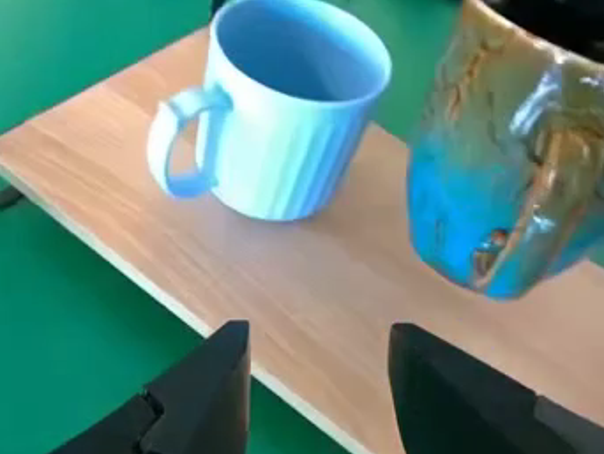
The true width of the pale blue-white mug is eight centimetres.
From the viewpoint of this photo, the pale blue-white mug is twenty-five centimetres away.
